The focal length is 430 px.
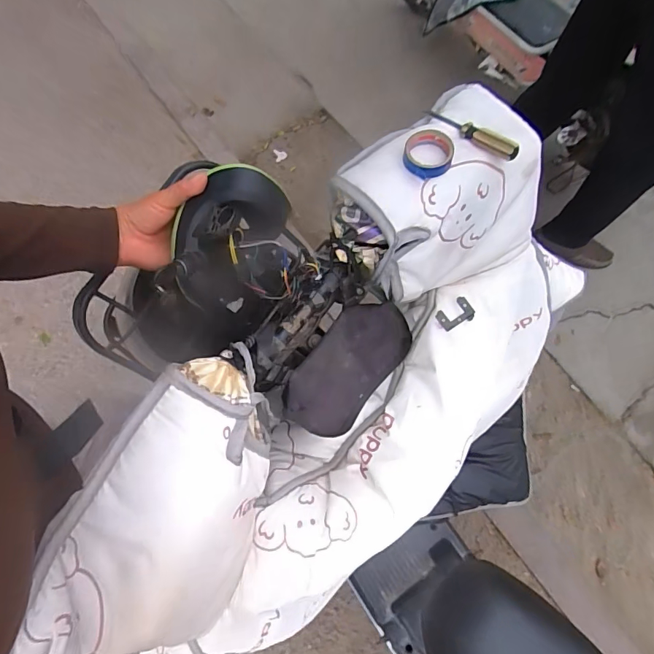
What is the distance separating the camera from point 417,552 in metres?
0.922

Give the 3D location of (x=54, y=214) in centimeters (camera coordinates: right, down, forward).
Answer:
(-26.4, -10.9, 41.7)

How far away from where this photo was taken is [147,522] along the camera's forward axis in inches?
13.89

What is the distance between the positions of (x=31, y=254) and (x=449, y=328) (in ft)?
1.544

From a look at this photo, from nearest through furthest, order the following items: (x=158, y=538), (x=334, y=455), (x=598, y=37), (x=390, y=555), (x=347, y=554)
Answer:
(x=158, y=538) < (x=347, y=554) < (x=334, y=455) < (x=390, y=555) < (x=598, y=37)

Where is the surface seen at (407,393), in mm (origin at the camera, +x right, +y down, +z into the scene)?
(107, 88, 571)

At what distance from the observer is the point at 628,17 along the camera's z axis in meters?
1.079

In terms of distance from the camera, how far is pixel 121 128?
1628 mm

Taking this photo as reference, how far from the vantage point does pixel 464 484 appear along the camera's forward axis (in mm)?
942

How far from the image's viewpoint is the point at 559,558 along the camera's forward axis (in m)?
1.160

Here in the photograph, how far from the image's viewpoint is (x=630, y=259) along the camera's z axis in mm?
1443

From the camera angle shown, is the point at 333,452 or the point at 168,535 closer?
the point at 168,535

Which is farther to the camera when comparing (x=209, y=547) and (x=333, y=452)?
(x=333, y=452)

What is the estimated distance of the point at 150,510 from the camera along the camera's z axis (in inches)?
13.98

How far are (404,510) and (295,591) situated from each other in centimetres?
15.8

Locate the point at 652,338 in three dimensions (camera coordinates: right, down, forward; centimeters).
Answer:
(103.2, 3.6, 136.5)

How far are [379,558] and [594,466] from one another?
743 mm

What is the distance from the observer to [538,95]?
51.60 inches

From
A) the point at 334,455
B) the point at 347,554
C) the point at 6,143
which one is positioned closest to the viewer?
the point at 347,554

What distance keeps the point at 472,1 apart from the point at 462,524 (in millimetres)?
1825

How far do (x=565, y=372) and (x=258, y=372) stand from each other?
3.955ft

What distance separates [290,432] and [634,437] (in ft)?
3.851

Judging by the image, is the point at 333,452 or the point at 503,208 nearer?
the point at 503,208
